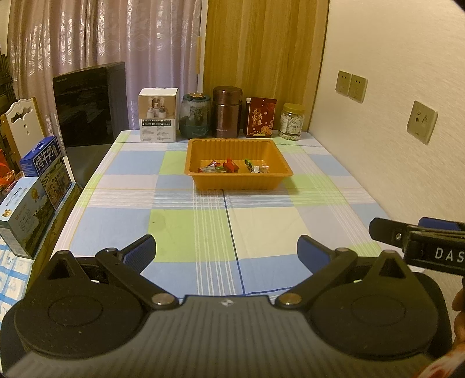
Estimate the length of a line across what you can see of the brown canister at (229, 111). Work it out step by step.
Actual size ≈ 11.1 cm
Edges: (212, 111), (241, 112)
Size in the image = √((241 − 212)² + (112 − 111)²) = 29 px
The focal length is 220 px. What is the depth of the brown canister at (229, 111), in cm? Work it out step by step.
Distance from the camera = focal length × actual size ÷ size in the image = 220 × 11.1 ÷ 29 = 84.2 cm
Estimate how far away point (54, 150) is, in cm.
76.9
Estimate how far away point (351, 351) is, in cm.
3.4
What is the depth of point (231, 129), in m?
0.815
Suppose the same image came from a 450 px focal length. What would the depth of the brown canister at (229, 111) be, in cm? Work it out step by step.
Distance from the camera = focal length × actual size ÷ size in the image = 450 × 11.1 ÷ 29 = 172.2 cm
